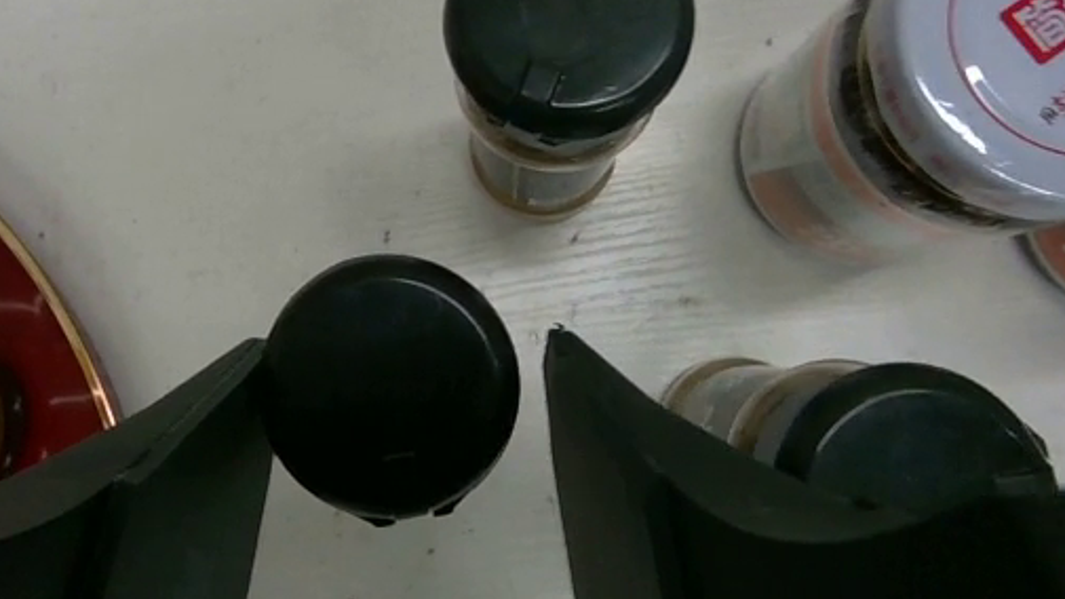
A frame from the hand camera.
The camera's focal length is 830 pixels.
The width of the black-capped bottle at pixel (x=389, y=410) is 40 mm.
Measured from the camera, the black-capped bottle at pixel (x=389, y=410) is 126 mm away.
